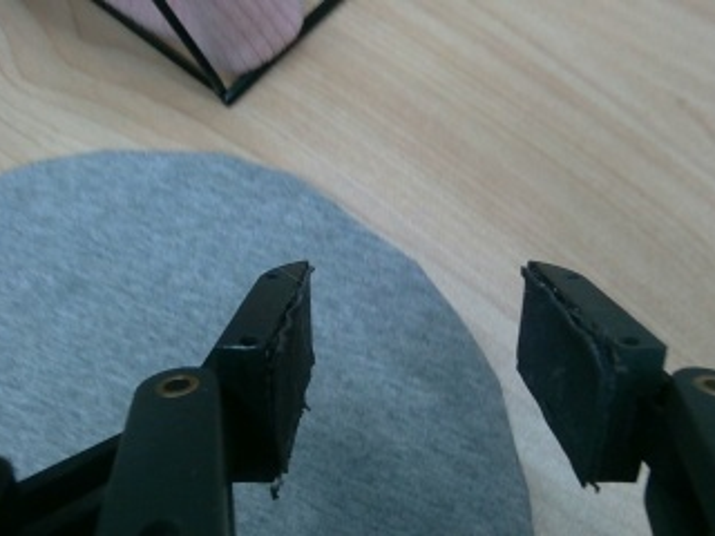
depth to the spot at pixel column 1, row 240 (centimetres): 15.5
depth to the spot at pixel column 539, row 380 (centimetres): 8.8
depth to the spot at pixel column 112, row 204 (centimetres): 15.6
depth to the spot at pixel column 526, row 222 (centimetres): 15.1
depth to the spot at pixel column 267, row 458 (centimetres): 7.3
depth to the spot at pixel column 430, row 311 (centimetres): 13.9
